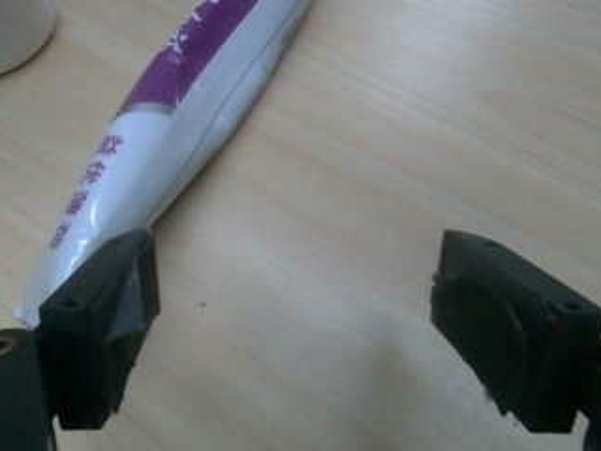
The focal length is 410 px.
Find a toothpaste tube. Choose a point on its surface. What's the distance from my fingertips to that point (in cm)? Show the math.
Where the fingertips would meet: pixel (290, 249), depth: about 11.2 cm
Toothpaste tube: pixel (200, 85), depth: about 14.2 cm
Forward = object depth - fingertip depth = 14.2 - 11.2 = 3.0 cm
Right of the fingertips: about -2.9 cm
Down from the fingertips: about -5.5 cm
Total distance = sqrt(forward^2 + right^2 + down^2) = sqrt(3.0^2 + (-2.9)^2 + (-5.5)^2) = 6.9 cm
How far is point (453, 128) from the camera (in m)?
0.161
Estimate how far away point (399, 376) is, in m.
0.121
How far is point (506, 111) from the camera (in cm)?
16.5
